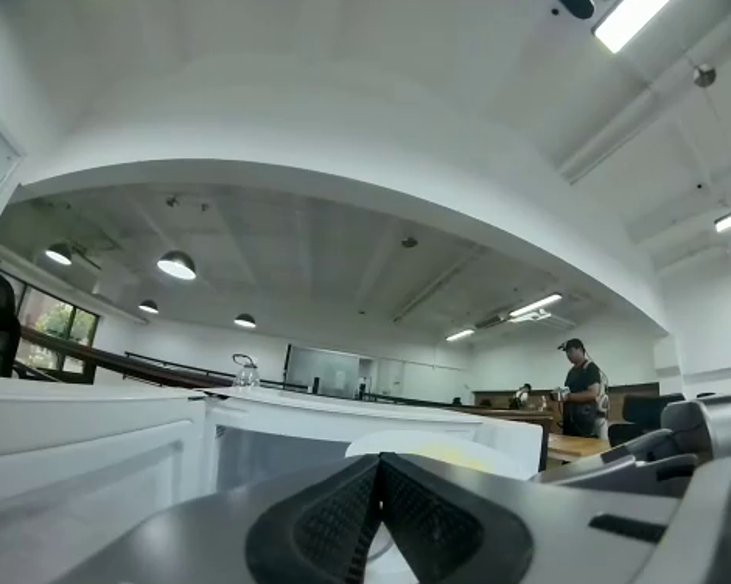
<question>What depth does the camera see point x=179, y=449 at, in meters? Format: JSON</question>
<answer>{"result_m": 0.137}</answer>
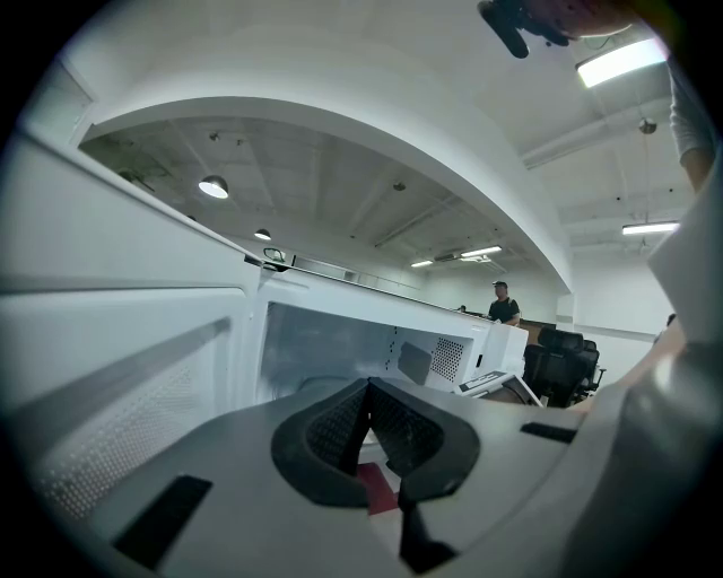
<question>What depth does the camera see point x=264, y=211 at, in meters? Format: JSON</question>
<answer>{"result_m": 4.208}</answer>
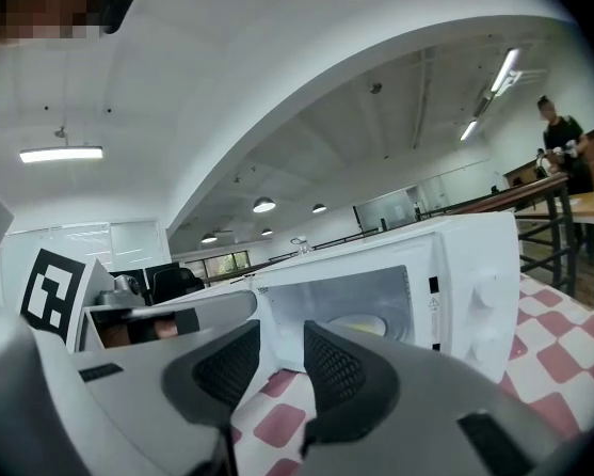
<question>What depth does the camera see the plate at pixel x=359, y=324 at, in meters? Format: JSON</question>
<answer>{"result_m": 0.347}</answer>
